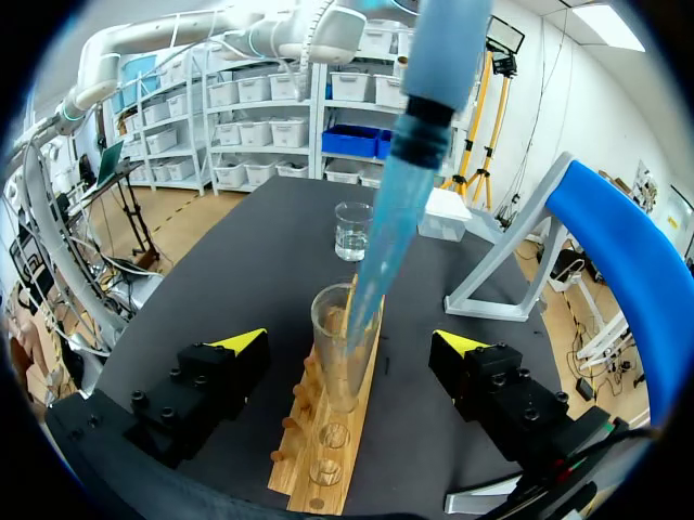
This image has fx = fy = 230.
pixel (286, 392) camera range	213 mm.
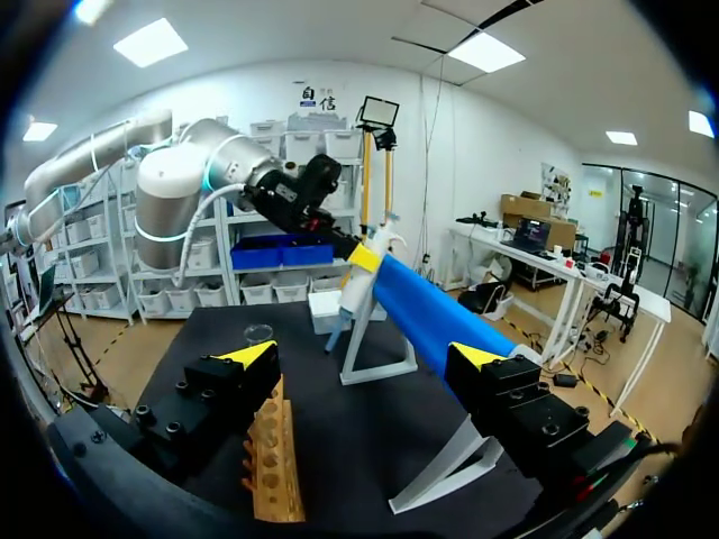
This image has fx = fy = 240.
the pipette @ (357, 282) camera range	295 mm.
